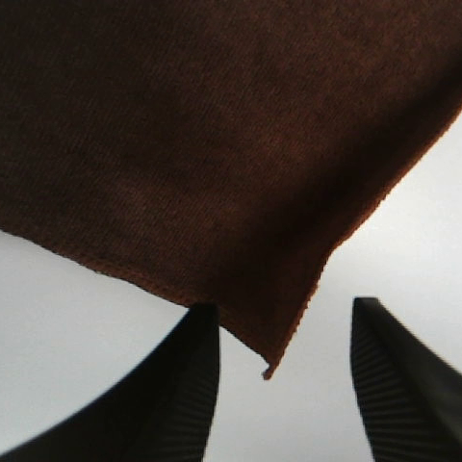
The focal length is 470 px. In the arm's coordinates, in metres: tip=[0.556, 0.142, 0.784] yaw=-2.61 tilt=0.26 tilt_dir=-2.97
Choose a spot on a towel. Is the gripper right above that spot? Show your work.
Towel: at (186, 144)
Going straight down, the gripper lands at: (242, 237)
Error right in the image ≈ -0.017 m
Error up in the image ≈ 0.034 m
Image right, in the arm's axes = (cos(yaw), sin(yaw)) = (cos(-2.61), sin(-2.61)) = (-0.862, -0.507)
Image up, in the arm's axes = (-sin(yaw), cos(yaw)) = (0.507, -0.862)
Move = error right × image right + error up × image up = -0.017 × (-0.862, -0.507) + 0.034 × (0.507, -0.862) = (0.032, -0.021) m
Goal = tip + move = (0.556, 0.142) + (0.032, -0.021) = (0.588, 0.121) m
Length of the move = √(0.032² + (-0.021)²) = 0.038 m
Lined up (within 0.02 m)? 0.038 ≥ 0.02, so no
